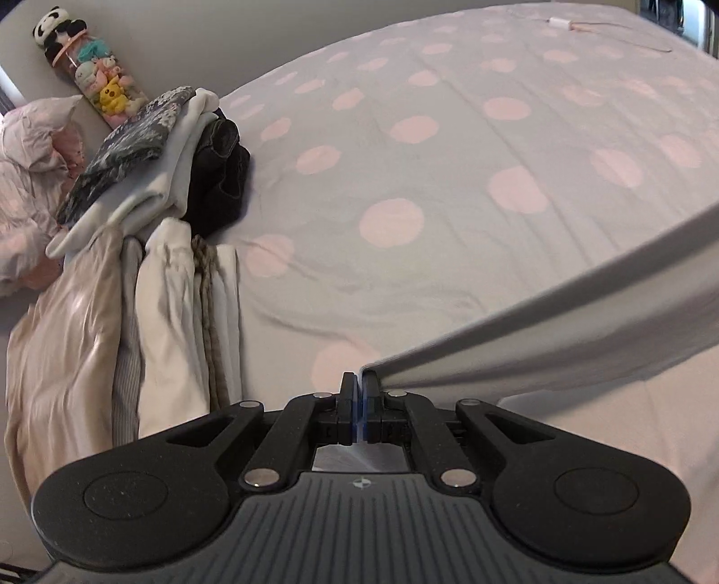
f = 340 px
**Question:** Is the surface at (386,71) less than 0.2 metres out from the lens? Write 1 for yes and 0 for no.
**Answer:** 0

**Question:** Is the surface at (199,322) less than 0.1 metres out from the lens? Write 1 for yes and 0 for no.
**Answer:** 0

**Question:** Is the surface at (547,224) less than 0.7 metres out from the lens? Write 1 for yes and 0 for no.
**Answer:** 1

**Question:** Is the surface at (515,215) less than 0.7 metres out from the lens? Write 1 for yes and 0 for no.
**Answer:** 1

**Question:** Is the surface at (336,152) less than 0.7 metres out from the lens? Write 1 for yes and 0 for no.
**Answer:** 1

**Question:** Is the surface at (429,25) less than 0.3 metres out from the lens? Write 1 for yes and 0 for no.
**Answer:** 0

